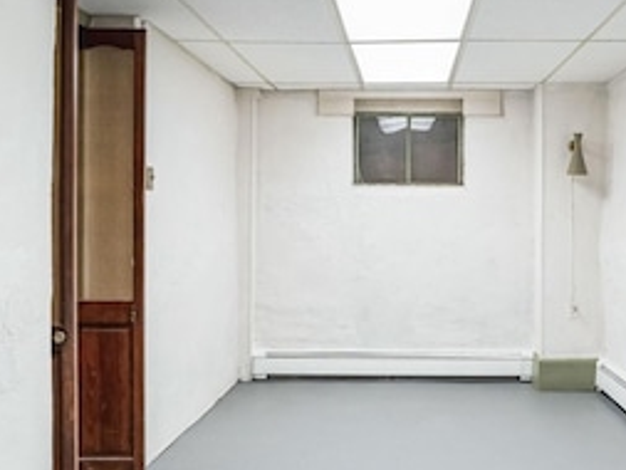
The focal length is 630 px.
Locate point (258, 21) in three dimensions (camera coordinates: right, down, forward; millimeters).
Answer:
(-271, -1186, 3592)

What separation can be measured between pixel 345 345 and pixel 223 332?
113 centimetres

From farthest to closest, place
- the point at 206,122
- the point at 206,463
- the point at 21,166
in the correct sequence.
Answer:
1. the point at 206,122
2. the point at 206,463
3. the point at 21,166

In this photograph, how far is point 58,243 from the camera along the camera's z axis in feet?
9.79

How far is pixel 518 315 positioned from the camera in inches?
218

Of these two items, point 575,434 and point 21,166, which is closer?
point 21,166

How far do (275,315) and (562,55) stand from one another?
3.30 metres

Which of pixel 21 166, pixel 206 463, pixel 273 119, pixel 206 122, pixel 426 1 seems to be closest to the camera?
pixel 21 166

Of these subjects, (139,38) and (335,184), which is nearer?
(139,38)

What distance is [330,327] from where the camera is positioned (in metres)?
5.82

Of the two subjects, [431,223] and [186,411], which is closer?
[186,411]

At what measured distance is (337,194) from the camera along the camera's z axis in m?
5.77

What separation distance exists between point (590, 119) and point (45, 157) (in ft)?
14.0

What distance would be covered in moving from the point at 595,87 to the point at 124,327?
163 inches

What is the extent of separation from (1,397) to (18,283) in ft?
1.38

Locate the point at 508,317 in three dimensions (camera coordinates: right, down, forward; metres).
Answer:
(1.81, 0.76, 5.56)

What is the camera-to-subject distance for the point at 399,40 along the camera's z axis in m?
3.91

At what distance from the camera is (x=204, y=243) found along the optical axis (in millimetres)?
4903

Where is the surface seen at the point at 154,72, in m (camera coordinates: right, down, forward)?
(-0.92, -0.98, 4.02)

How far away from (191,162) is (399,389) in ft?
8.40

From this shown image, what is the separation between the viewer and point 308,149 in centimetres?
578

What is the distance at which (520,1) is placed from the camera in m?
3.06

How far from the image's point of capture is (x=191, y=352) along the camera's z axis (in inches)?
184
